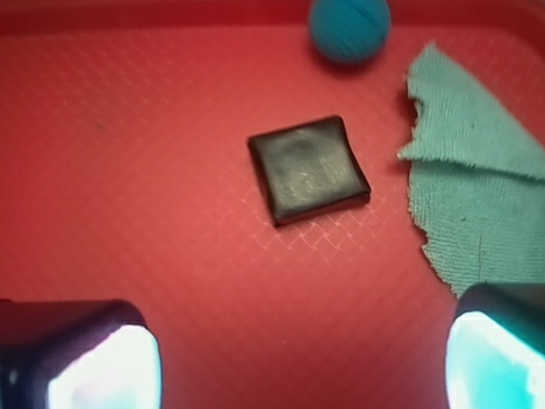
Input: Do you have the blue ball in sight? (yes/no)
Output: yes
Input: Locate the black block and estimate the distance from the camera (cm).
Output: <307, 169>, 18 cm
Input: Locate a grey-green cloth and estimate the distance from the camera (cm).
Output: <487, 186>, 19 cm
